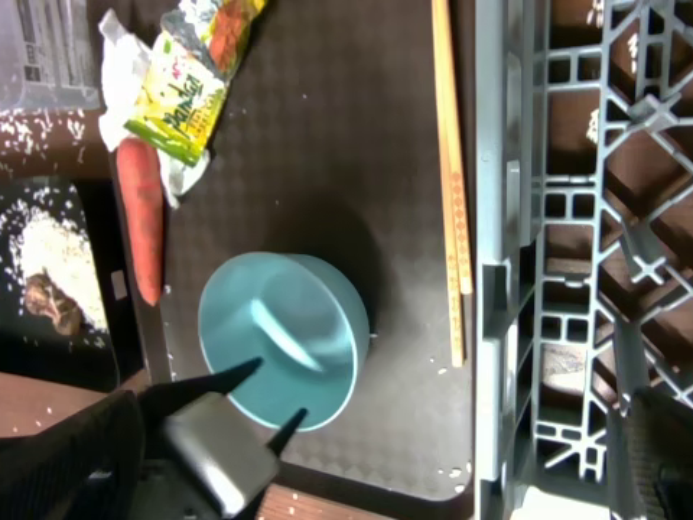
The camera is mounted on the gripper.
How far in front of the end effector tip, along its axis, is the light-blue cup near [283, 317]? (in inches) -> Around 8.7 in forward.
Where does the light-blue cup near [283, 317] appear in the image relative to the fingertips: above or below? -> The light-blue cup near [283, 317] appears above the fingertips in the image.
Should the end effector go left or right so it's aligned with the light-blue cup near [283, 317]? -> Left, I think.
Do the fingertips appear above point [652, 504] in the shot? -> Yes.
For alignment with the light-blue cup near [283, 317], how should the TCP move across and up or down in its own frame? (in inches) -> Go 3.0 in to the left and 4.3 in down.
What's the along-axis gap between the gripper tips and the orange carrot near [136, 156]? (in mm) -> Roughly 264 mm.
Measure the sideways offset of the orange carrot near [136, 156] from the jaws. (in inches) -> Just about 7.2 in to the left.
